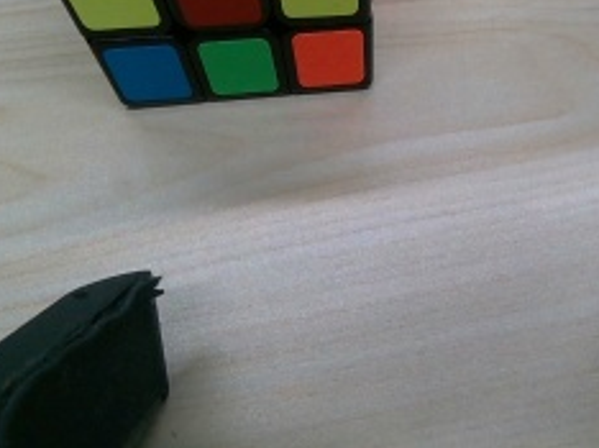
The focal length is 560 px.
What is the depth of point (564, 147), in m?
0.120
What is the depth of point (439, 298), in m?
0.105
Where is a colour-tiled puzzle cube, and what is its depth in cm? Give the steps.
Pixel: (208, 29)
Endpoints: (80, 33), (369, 33)
Apparent size = 369 − 80 = 289 px
True size ≈ 5.5 cm
Depth = focal length × true size / apparent size = 560 × 5.5 / 289 = 10.7 cm
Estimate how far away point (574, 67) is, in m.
0.130
